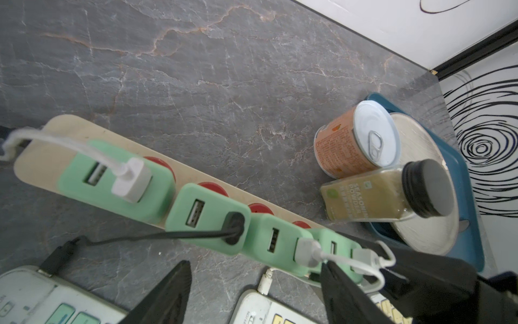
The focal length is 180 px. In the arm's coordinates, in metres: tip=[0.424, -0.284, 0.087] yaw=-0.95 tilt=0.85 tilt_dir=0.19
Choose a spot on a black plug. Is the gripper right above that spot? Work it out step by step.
Black plug: pixel (234, 219)
Spot straight below the gripper: (254, 264)
Gap right in the picture ≈ -0.014 m
Gap up in the picture ≈ 0.021 m
Picture right, in the arm's axes = (cos(yaw), sin(yaw)) = (cos(-0.95), sin(-0.95)) = (0.582, -0.813)
Picture up, in the arm's axes = (-sin(yaw), cos(yaw)) = (0.813, 0.582)
Move = gap right × picture right + gap up × picture up = -0.014 × (0.582, -0.813) + 0.021 × (0.813, 0.582) = (0.009, 0.024) m
Target = tip + move = (0.424, -0.284) + (0.009, 0.024) = (0.433, -0.260) m
Length of the move = √(0.009² + 0.024²) = 0.026 m
Lined up (within 0.02 m)? 0.026 ≥ 0.02, so no
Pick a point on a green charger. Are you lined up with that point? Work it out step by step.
Green charger: pixel (272, 236)
Spot straight below the gripper: (254, 264)
Gap right in the picture ≈ 0.012 m
Gap up in the picture ≈ 0.013 m
Picture right, in the arm's axes = (cos(yaw), sin(yaw)) = (cos(-0.95), sin(-0.95)) = (0.582, -0.813)
Picture up, in the arm's axes = (-sin(yaw), cos(yaw)) = (0.813, 0.582)
Move = gap right × picture right + gap up × picture up = 0.012 × (0.582, -0.813) + 0.013 × (0.813, 0.582) = (0.018, -0.002) m
Target = tip + move = (0.424, -0.284) + (0.018, -0.002) = (0.442, -0.286) m
Length of the move = √(0.018² + (-0.002)²) = 0.018 m
Lined up (within 0.02 m)? 0.018 < 0.02, so yes
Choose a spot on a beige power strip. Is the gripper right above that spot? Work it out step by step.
Beige power strip: pixel (72, 126)
Spot straight below the gripper: (254, 264)
Gap right in the picture ≈ -0.109 m
Gap up in the picture ≈ 0.077 m
Picture right, in the arm's axes = (cos(yaw), sin(yaw)) = (cos(-0.95), sin(-0.95)) = (0.582, -0.813)
Picture up, in the arm's axes = (-sin(yaw), cos(yaw)) = (0.813, 0.582)
Move = gap right × picture right + gap up × picture up = -0.109 × (0.582, -0.813) + 0.077 × (0.813, 0.582) = (-0.001, 0.133) m
Target = tip + move = (0.424, -0.284) + (-0.001, 0.133) = (0.423, -0.151) m
Length of the move = √((-0.001)² + 0.133²) = 0.133 m
Lined up (within 0.02 m)? 0.133 ≥ 0.02, so no
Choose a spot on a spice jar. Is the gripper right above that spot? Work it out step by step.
Spice jar: pixel (392, 193)
Spot straight below the gripper: (254, 264)
Gap right in the picture ≈ 0.120 m
Gap up in the picture ≈ 0.041 m
Picture right, in the arm's axes = (cos(yaw), sin(yaw)) = (cos(-0.95), sin(-0.95)) = (0.582, -0.813)
Picture up, in the arm's axes = (-sin(yaw), cos(yaw)) = (0.813, 0.582)
Move = gap right × picture right + gap up × picture up = 0.120 × (0.582, -0.813) + 0.041 × (0.813, 0.582) = (0.103, -0.074) m
Target = tip + move = (0.424, -0.284) + (0.103, -0.074) = (0.527, -0.358) m
Length of the move = √(0.103² + (-0.074)²) = 0.127 m
Lined up (within 0.02 m)? 0.127 ≥ 0.02, so no
